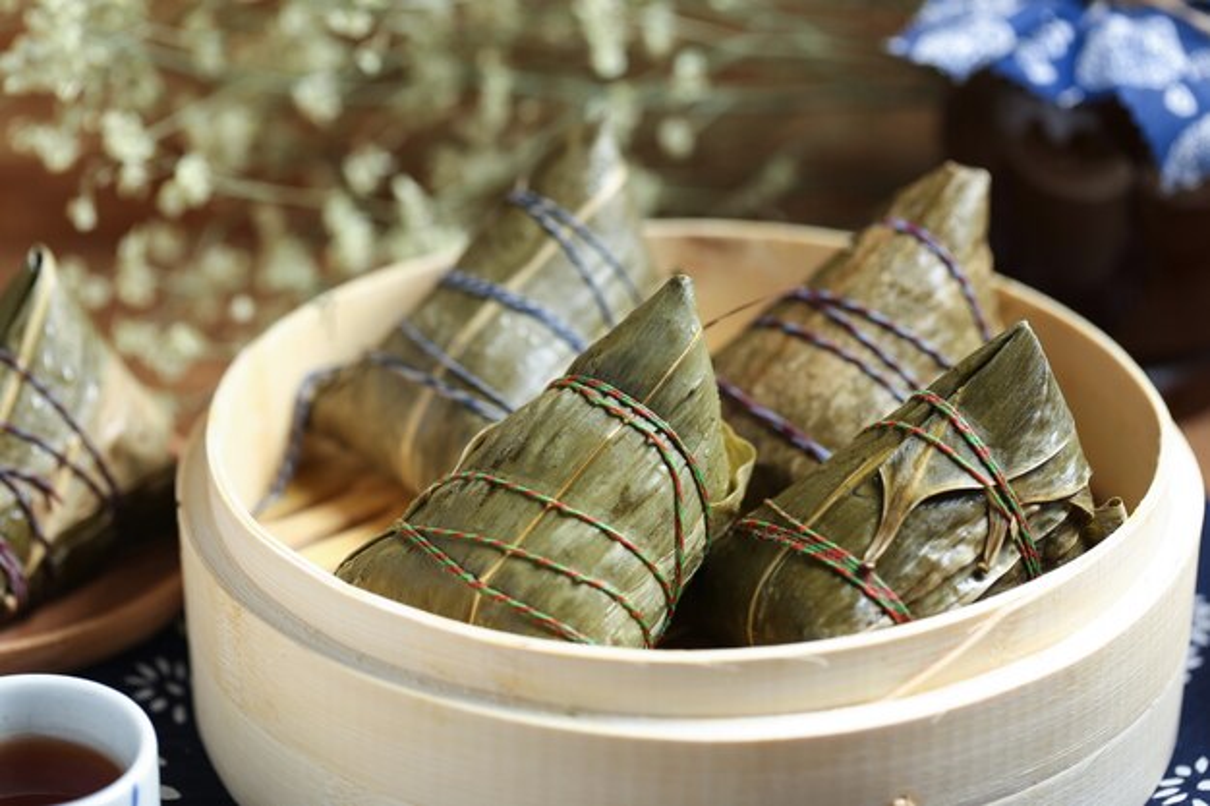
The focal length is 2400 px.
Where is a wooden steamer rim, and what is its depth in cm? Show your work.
Pixel: (654, 669)
Endpoints: (213, 507), (1133, 569)
Size in pixels = sqrt((1133 - 213)^2 + (569 - 507)^2) = 922 px
True size: about 19.1 cm
Depth = focal length * true size / size in pixels = 2400 * 19.1 / 922 = 49.7 cm
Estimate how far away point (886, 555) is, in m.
0.520
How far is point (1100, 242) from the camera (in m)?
0.741
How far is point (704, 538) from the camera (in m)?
0.537
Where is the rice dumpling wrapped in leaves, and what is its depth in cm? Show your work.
Pixel: (917, 509)
Endpoints: (712, 617), (1071, 424)
Size in pixels = sqrt((1071 - 712)^2 + (617 - 424)^2) = 408 px
True size: about 9.0 cm
Depth = focal length * true size / size in pixels = 2400 * 9.0 / 408 = 52.9 cm
